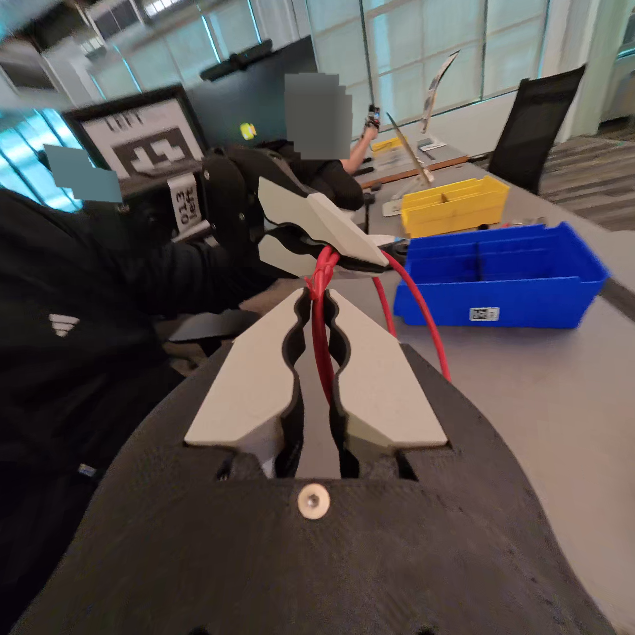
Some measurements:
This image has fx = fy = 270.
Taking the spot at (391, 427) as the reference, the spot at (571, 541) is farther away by 7 inches.
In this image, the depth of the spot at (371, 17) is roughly 145 inches.
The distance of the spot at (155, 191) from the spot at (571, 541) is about 18 inches.
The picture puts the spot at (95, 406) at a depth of 13 inches.
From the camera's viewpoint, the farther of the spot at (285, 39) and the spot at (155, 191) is the spot at (285, 39).
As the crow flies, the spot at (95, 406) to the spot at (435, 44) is 218 inches.
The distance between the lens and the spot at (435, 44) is 147 inches.
